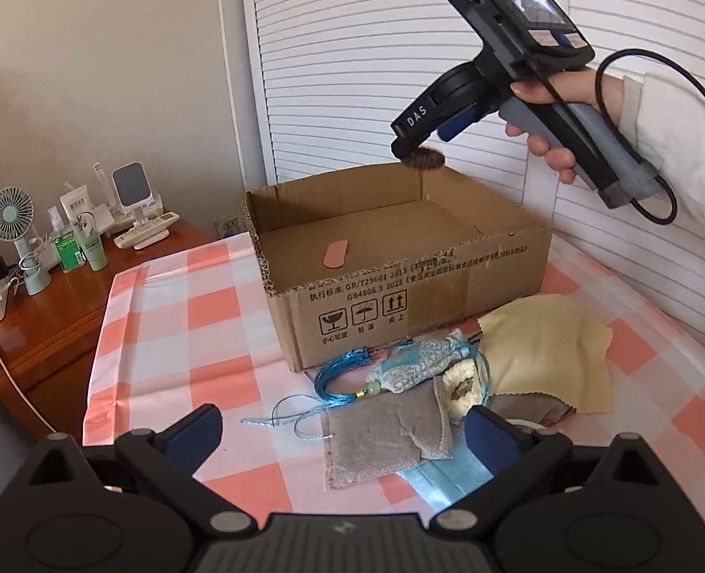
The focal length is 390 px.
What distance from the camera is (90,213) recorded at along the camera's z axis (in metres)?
0.550

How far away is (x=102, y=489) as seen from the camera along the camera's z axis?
5.7 centimetres

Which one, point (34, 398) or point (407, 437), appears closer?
point (407, 437)

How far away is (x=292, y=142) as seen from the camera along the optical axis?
36.53 inches

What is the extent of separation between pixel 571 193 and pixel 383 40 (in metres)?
0.424

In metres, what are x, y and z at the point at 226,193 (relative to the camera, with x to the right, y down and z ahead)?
(-0.354, -0.269, 1.035)

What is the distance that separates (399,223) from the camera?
473 millimetres

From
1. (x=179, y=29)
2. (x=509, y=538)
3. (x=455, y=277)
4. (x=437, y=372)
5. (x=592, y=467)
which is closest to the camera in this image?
(x=509, y=538)

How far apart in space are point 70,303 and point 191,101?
609 mm

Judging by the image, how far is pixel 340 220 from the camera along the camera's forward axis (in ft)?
1.613

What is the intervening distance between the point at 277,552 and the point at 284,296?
8.05 inches

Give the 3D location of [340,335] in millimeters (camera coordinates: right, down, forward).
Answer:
(-9, 36, 284)

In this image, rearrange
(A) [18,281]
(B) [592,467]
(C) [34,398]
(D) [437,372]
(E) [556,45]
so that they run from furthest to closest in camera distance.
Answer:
1. (A) [18,281]
2. (C) [34,398]
3. (D) [437,372]
4. (E) [556,45]
5. (B) [592,467]

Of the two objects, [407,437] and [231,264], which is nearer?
[407,437]

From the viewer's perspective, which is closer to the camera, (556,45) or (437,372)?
(556,45)

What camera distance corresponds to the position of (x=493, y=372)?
0.784 feet

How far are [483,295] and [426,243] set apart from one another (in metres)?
0.120

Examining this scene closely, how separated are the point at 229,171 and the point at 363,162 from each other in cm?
43.2

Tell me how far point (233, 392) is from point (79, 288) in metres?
0.469

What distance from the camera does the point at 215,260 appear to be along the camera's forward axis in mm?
454

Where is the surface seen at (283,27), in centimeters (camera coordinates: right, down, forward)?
(-15.7, -61.6, 74.8)

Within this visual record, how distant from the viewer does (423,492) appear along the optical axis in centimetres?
19.4

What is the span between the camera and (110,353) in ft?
1.061
